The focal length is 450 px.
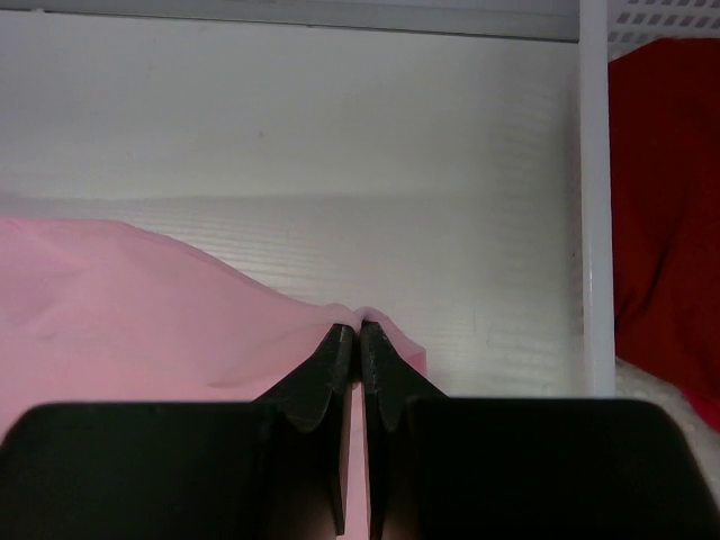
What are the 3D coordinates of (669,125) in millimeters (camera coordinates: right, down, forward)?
(177, -81, 247)

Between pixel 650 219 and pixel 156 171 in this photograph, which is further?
pixel 156 171

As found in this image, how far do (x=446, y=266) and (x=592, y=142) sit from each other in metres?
0.124

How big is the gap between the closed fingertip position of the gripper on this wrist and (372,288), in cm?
15.9

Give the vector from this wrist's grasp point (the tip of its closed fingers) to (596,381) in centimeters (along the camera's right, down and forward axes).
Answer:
(10.8, 3.0, 4.8)

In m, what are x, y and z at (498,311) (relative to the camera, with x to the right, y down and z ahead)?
(0.098, 0.030, 0.305)

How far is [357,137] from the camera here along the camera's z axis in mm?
326

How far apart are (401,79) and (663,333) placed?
0.796ft

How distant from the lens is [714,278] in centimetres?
23.0

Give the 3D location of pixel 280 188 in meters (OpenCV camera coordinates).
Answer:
(-0.054, -0.057, 0.320)

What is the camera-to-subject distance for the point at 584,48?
0.742 feet

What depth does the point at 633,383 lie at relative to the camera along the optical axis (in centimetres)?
29.2

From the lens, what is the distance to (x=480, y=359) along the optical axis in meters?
0.300

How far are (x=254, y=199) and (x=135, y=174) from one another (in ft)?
0.296

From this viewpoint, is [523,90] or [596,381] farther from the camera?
[523,90]

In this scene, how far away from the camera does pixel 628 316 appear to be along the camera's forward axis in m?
0.250

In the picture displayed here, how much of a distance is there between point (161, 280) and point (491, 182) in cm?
24.6

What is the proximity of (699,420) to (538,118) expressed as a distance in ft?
0.763

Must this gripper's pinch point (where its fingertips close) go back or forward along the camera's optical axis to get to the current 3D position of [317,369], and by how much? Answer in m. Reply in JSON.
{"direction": "back", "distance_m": 0.052}

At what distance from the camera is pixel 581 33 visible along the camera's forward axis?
0.751 feet

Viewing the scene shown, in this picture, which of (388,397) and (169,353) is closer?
(388,397)

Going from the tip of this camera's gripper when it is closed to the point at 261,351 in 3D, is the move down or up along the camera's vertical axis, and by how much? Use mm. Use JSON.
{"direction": "down", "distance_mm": 36}

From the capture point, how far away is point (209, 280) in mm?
313

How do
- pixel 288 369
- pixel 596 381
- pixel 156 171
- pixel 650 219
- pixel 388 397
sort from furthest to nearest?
pixel 156 171 > pixel 288 369 > pixel 650 219 > pixel 596 381 > pixel 388 397

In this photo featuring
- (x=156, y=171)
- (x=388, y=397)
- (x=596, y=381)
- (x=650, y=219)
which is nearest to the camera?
(x=388, y=397)

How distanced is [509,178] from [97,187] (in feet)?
0.983

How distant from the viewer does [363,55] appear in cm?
33.7
